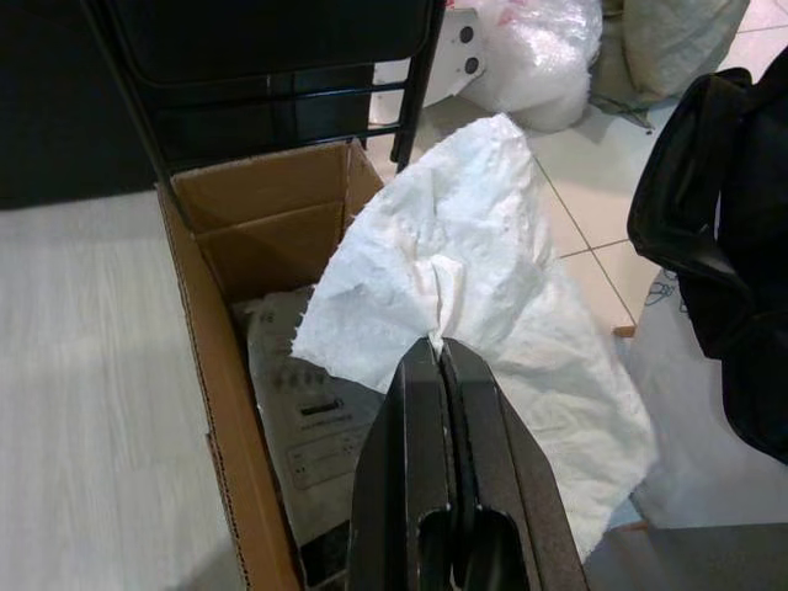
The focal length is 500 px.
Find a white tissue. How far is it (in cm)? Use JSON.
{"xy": [447, 255], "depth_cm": 12.7}
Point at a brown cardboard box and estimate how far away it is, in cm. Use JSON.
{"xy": [269, 216], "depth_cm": 53.0}
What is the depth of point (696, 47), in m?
0.962
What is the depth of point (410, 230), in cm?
12.9
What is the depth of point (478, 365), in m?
0.096
